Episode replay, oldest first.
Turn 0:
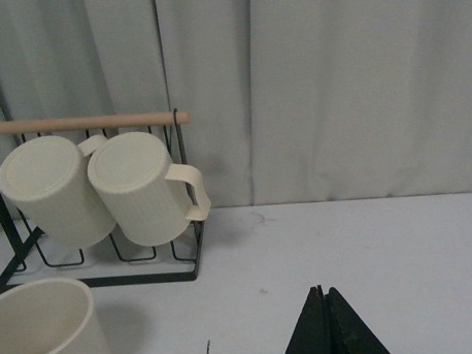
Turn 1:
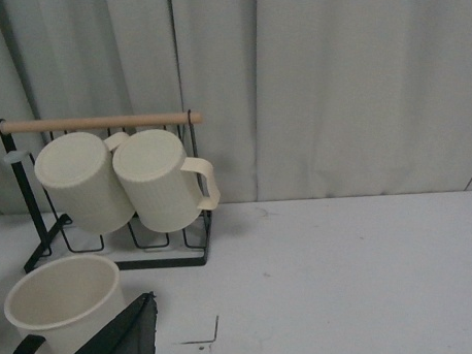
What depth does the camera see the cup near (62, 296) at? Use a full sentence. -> In this image, the depth of the cup near (62, 296) is roughly 417 mm.
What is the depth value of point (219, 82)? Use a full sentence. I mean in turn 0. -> The distance between the lens and point (219, 82) is 489 mm.
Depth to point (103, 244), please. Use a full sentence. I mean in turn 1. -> Point (103, 244) has a depth from the camera of 559 mm.
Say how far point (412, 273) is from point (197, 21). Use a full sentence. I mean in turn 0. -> The estimated distance from point (197, 21) to point (412, 273) is 375 mm.
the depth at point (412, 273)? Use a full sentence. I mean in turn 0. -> Along the camera's viewing axis, point (412, 273) is 467 mm out.
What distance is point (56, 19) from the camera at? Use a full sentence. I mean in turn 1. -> As far as I can tell, point (56, 19) is 498 mm from the camera.
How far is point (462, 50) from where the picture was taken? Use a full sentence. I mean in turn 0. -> Looking through the camera, point (462, 50) is about 466 mm away.
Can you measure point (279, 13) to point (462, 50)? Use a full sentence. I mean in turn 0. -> Point (279, 13) and point (462, 50) are 220 mm apart.
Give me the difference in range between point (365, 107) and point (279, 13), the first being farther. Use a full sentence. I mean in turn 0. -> The camera's distance to point (365, 107) is greater than its distance to point (279, 13) by 67 mm.
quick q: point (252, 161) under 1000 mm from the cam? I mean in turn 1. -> Yep
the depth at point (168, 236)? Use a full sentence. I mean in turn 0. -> The z-distance from the camera to point (168, 236) is 447 mm.
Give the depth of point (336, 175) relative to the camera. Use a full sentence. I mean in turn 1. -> Along the camera's viewing axis, point (336, 175) is 632 mm out.
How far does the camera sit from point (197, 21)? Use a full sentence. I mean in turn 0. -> The depth of point (197, 21) is 449 mm.
